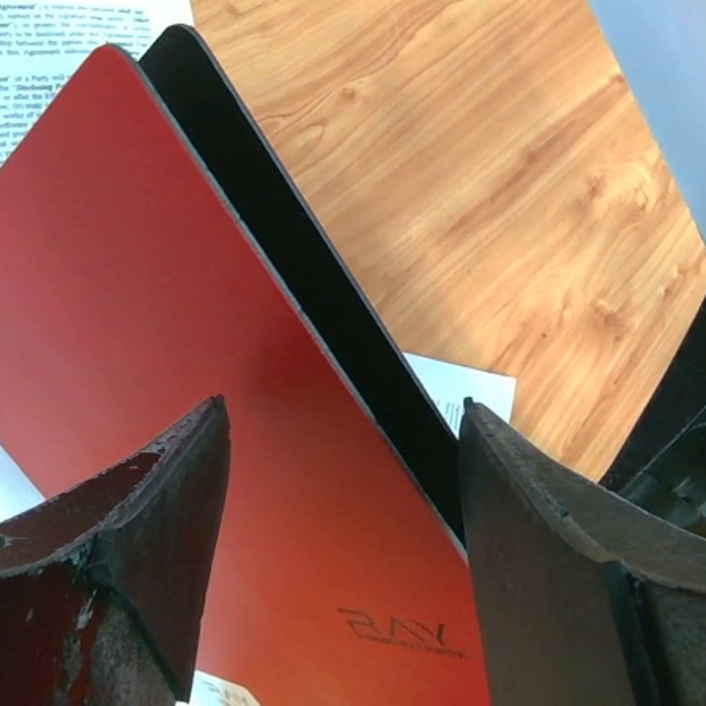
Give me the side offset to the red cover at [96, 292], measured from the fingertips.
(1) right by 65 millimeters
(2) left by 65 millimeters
2
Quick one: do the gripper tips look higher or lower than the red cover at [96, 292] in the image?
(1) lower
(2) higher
1
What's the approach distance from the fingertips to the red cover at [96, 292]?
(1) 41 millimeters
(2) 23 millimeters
1
